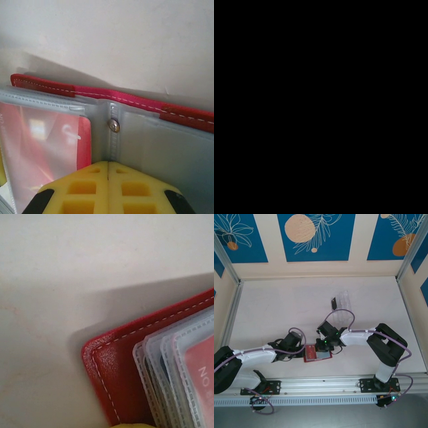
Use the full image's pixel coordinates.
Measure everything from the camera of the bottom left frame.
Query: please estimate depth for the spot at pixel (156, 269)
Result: 90 mm, roughly.
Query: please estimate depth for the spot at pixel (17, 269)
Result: 76 mm, roughly.
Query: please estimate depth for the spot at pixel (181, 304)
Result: 92 mm, roughly.
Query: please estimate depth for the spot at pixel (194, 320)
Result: 83 mm, roughly.
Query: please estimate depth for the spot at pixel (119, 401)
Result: 86 mm, roughly.
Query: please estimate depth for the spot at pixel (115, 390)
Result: 85 mm, roughly.
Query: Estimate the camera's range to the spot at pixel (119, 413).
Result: Around 86 mm.
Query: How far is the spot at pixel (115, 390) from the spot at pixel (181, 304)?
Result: approx 38 mm
